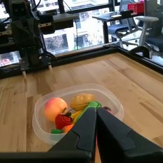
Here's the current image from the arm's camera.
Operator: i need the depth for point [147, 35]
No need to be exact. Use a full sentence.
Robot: From the look of it, point [147, 35] is 2.5 m from the camera.
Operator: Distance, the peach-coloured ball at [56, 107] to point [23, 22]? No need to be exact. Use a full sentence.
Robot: Going straight from the peach-coloured ball at [56, 107] to point [23, 22] covers 0.3 m.
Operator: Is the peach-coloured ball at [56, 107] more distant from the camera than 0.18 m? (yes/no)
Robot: Yes
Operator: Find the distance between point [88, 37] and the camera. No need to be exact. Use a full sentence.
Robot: The distance from the camera to point [88, 37] comes out to 3.6 m.
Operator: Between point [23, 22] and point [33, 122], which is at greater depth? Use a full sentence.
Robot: As for point [23, 22] and point [33, 122], the farther away is point [23, 22].
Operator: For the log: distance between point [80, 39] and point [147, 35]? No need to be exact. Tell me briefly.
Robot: Point [80, 39] and point [147, 35] sit about 1.5 m from each other.
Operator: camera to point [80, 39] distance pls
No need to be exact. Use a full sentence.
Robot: In this image, the depth of point [80, 39] is roughly 3.7 m.
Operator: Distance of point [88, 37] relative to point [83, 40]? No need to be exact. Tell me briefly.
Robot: Going straight from point [83, 40] to point [88, 37] covers 0.1 m.
